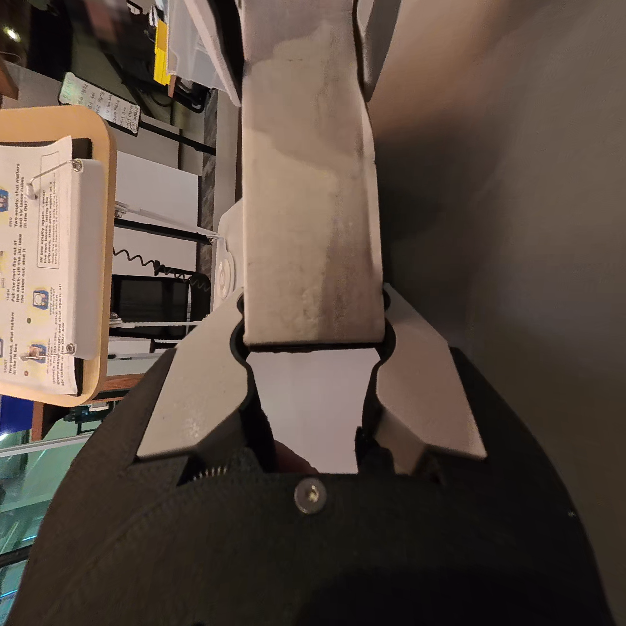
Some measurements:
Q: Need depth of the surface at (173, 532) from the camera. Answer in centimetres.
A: 4.5 cm.
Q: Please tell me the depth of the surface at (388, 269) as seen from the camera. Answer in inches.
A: 6.2 in.
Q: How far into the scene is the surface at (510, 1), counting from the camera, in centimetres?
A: 10.9 cm.
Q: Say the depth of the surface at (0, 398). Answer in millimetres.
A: 1088 mm.
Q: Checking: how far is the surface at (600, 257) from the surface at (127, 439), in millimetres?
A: 148 mm.
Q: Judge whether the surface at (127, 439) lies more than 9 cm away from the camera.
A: No.
